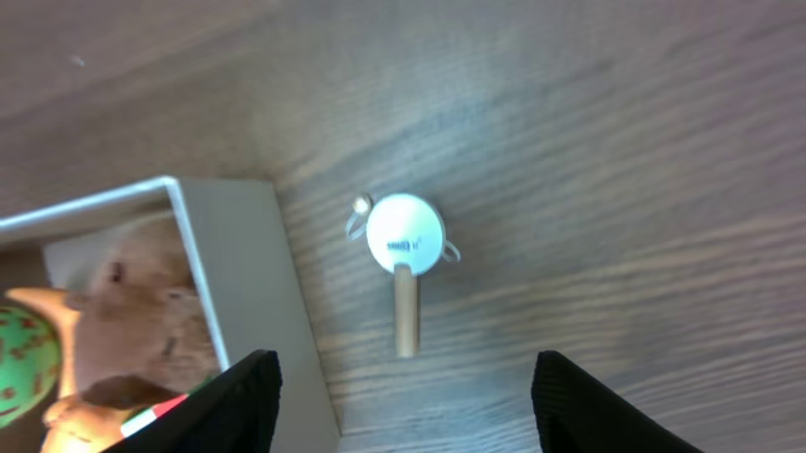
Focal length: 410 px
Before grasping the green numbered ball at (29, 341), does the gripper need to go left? yep
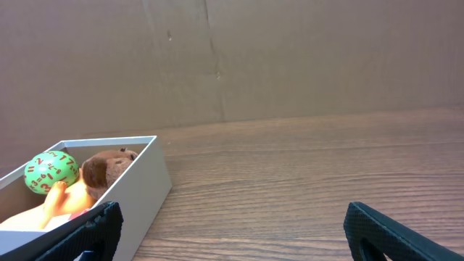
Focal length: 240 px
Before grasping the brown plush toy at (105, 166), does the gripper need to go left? yep
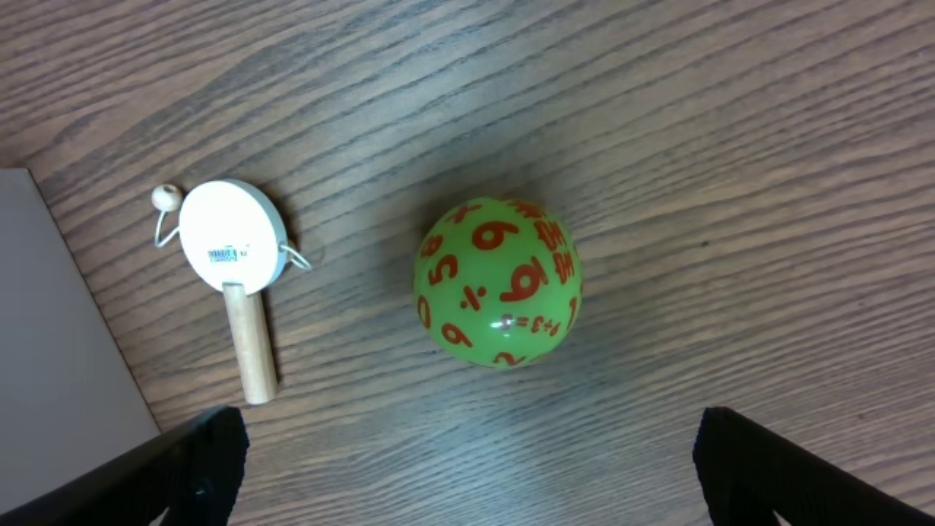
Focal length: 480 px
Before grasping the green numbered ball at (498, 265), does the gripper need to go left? nope
